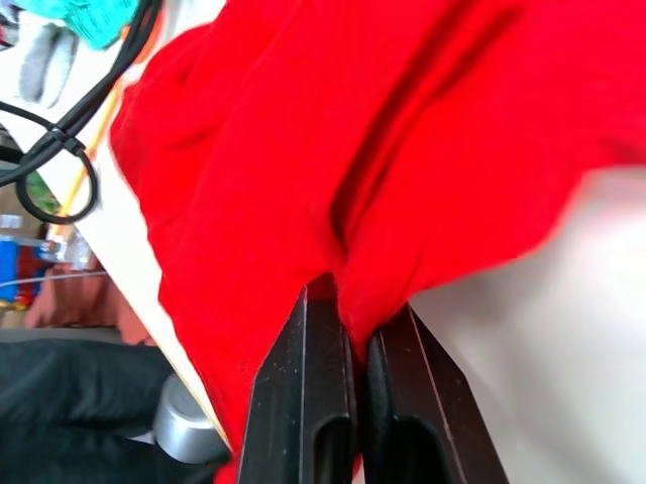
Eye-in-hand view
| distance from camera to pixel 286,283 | 4.1 inches |
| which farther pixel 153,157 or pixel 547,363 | pixel 153,157 |
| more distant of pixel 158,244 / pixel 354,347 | pixel 158,244 |
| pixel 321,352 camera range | 2.5 inches |
